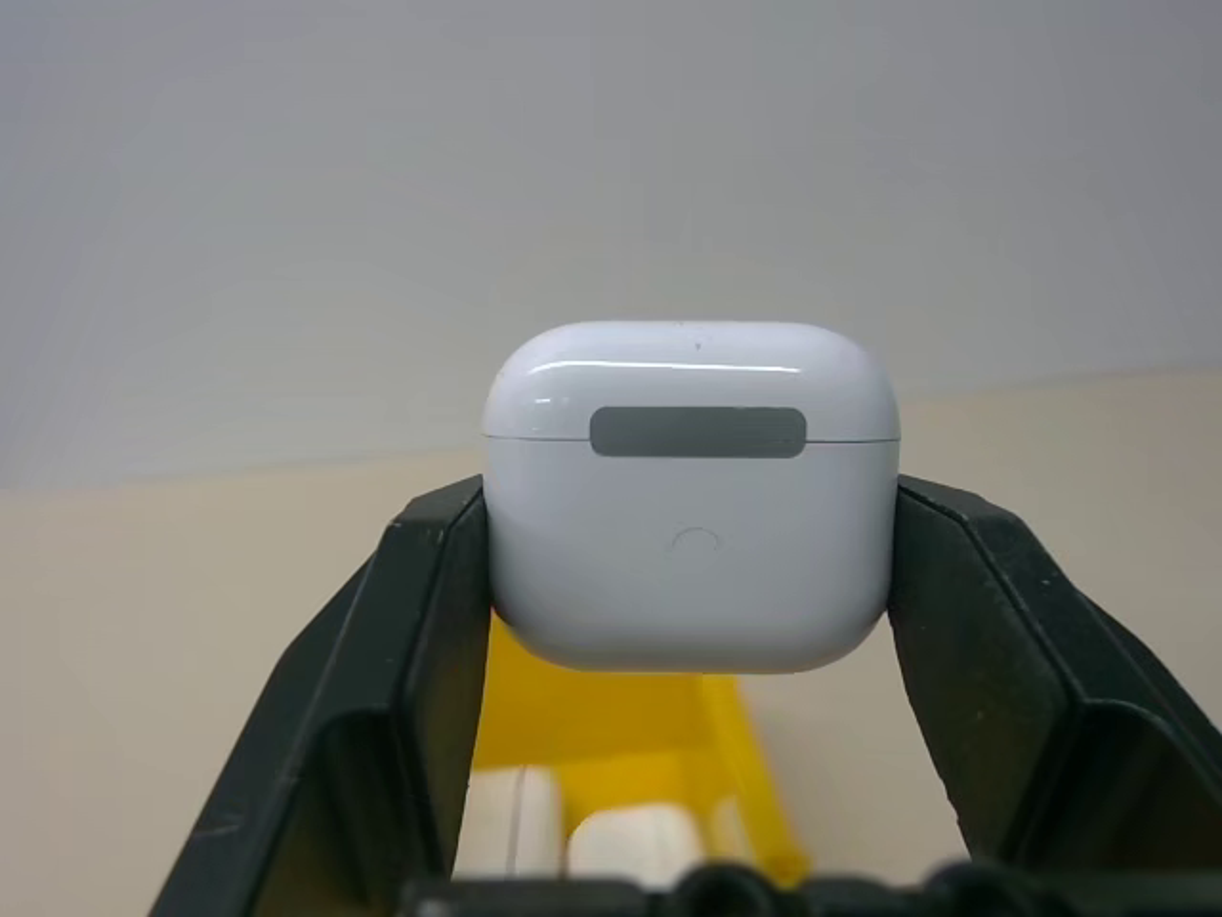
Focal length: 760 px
Estimate the small glossy white case located at <690, 482>'s real width, not how big it looks in the image. About 1.9 inches
Depth estimate for the small glossy white case located at <690, 482>, please. About 3.4 inches
